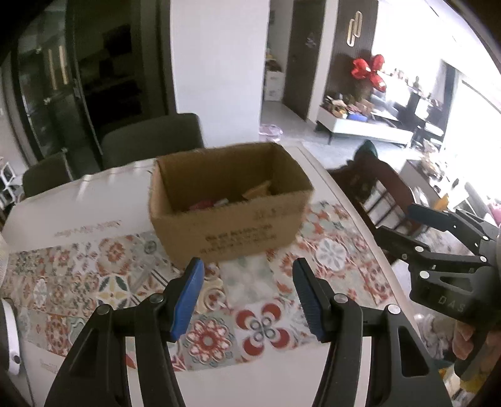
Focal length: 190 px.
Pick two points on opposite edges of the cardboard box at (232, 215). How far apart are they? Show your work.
Physical size ≈ 19.6 cm
Endpoints: (221, 148), (240, 255)
Size in the image = √((240 − 221)² + (255 − 148)²) = 109 px
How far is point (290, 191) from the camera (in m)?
0.341
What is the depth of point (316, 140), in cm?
220.4
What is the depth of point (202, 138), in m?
0.598
